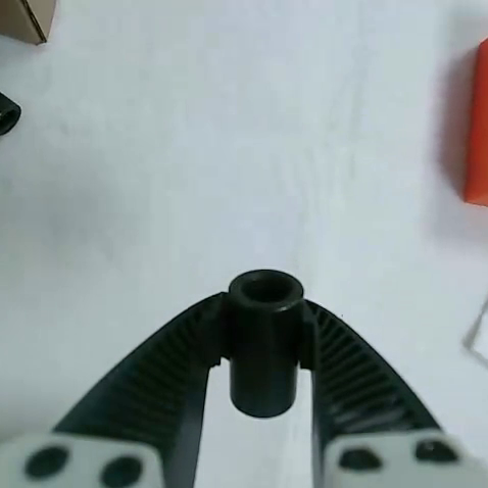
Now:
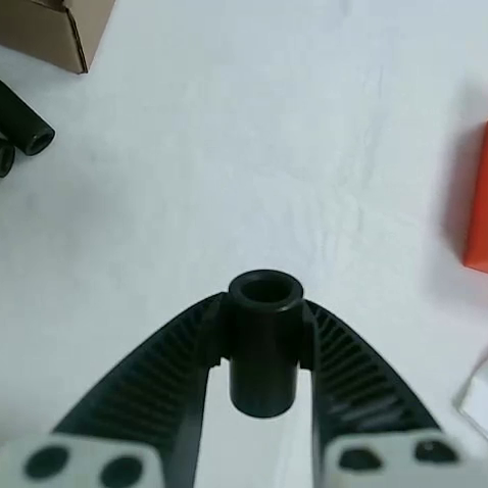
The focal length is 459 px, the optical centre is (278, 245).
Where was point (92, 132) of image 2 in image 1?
[59, 104]
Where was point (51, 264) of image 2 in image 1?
[37, 246]
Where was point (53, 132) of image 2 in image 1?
[19, 108]
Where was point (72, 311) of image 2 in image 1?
[65, 291]
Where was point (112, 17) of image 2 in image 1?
out of view
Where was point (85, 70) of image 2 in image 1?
[43, 40]
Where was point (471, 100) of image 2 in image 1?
[459, 24]
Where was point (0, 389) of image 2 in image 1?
[3, 375]
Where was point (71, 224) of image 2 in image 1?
[52, 202]
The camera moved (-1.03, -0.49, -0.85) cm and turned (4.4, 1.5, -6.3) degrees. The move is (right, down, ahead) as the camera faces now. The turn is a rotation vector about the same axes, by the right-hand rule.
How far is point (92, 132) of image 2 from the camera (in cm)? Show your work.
In image 1: (59, 104)
Lens distortion: small
With the camera's turn undone = (59, 104) rotated by (-4.4, -1.5, 6.3) degrees = (64, 117)
Shift in x = 64 − 92 = -28 px
Pixels from centre = 64 − 278 = -214 px
Depth = (focal length × move right − pixels from centre × move ahead) ÷ shift = (459 × (-1.03) − (-214) × (-0.85)) ÷ (-28) = (-472.77 − 181.9) ÷ (-28) = -654.67 ÷ (-28) = 23.4 cm
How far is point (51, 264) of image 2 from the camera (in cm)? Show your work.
In image 1: (37, 246)
Lens distortion: small
With the camera's turn undone = (37, 246) rotated by (-4.4, -1.5, 6.3) degrees = (21, 254)
Shift in x = 21 − 51 = -30 px
Pixels from centre = 21 − 278 = -257 px
Depth = (focal length × move right − pixels from centre × move ahead) ÷ shift = (459 × (-1.03) − (-257) × (-0.85)) ÷ (-30) = (-472.77 − 218.45) ÷ (-30) = -691.22 ÷ (-30) = 23.0 cm
